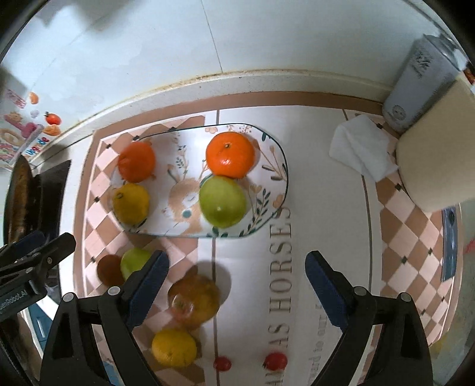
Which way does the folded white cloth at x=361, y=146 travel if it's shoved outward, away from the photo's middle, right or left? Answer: Right.
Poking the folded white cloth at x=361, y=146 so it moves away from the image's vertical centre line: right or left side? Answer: Left.
